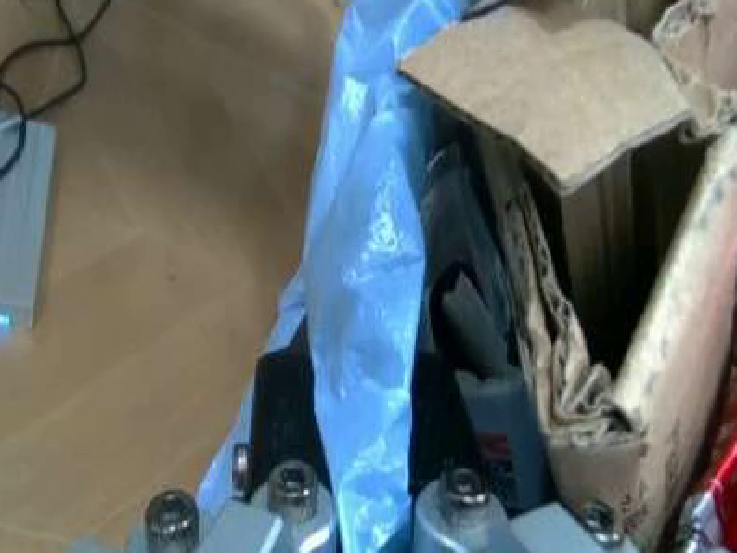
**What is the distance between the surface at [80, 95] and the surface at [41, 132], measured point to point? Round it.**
The segment joining the surface at [80, 95] and the surface at [41, 132] has a length of 13 centimeters.

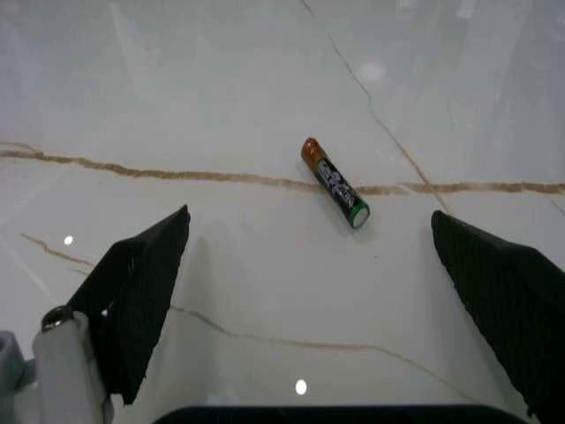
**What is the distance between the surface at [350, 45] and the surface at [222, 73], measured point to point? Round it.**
The segment joining the surface at [350, 45] and the surface at [222, 73] has a length of 9 centimeters.

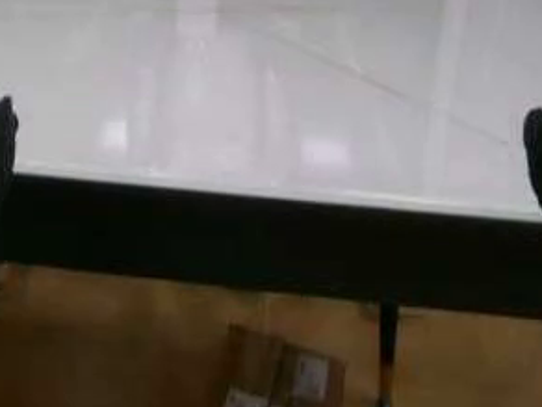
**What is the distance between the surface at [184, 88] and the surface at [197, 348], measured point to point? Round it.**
The segment joining the surface at [184, 88] and the surface at [197, 348] has a length of 109 centimeters.

